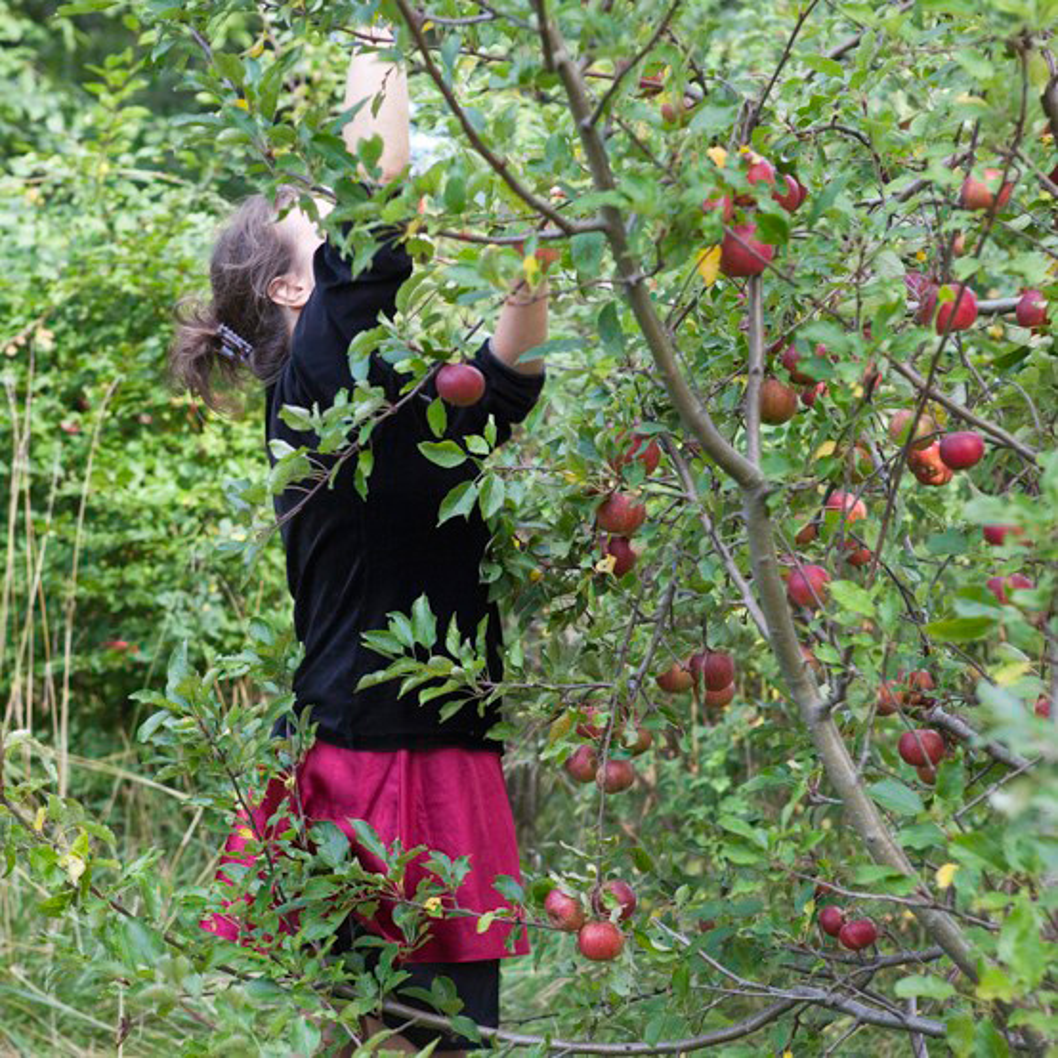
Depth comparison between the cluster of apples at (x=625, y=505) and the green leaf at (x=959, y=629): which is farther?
The cluster of apples
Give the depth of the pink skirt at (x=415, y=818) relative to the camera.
3.05 m
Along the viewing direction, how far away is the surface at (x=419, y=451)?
2.96 m
